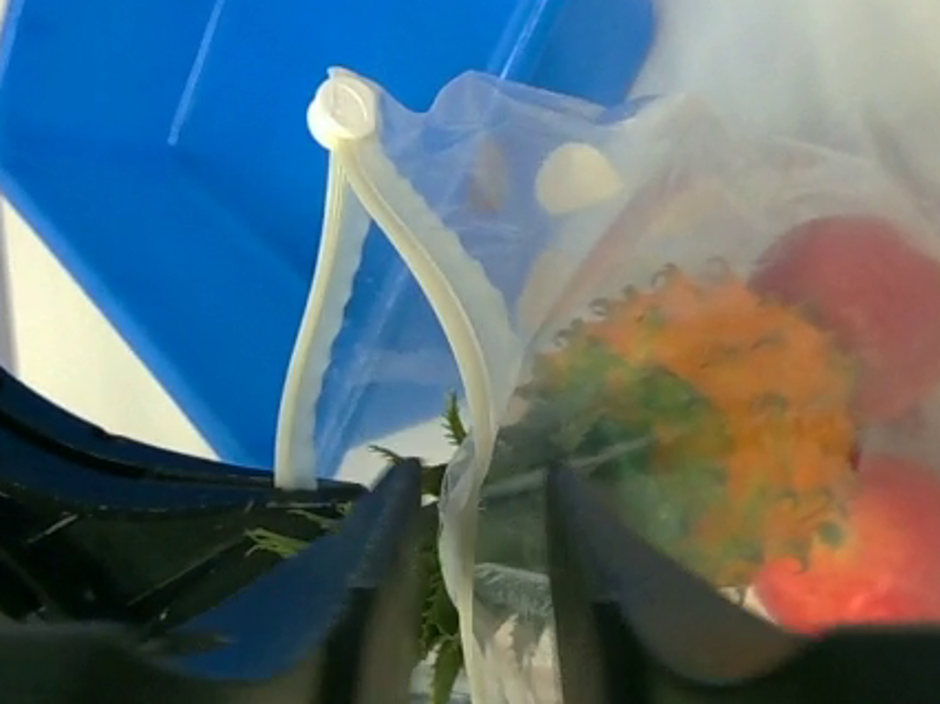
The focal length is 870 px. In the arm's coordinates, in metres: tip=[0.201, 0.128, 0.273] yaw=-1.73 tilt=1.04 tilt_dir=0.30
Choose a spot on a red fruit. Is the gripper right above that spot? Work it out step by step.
Red fruit: at (912, 347)
Going straight down, the gripper lands at: (868, 418)
Error right in the picture ≈ 0.022 m
Error up in the picture ≈ 0.029 m
Picture right, in the arm's axes = (cos(yaw), sin(yaw)) = (cos(-1.73), sin(-1.73)) = (-0.159, -0.987)
Picture up, in the arm's axes = (-sin(yaw), cos(yaw)) = (0.987, -0.159)
Move = error right × picture right + error up × picture up = 0.022 × (-0.159, -0.987) + 0.029 × (0.987, -0.159) = (0.025, -0.026) m
New position = tip + move = (0.201, 0.128) + (0.025, -0.026) = (0.226, 0.102) m
Length of the move = √(0.025² + (-0.026)²) = 0.036 m
Lined up (within 0.02 m)? 0.036 ≥ 0.02, so no
